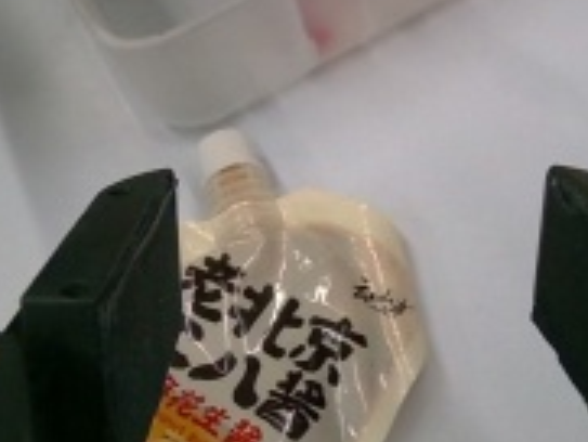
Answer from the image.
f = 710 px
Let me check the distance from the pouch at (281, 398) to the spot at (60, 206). Approx. 115 mm.
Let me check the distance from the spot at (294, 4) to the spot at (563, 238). Approx. 151 mm.
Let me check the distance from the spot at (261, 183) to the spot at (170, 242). Approx. 121 mm.
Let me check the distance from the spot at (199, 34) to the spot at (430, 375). Approx. 119 mm.
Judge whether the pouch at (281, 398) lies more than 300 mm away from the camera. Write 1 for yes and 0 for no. 0
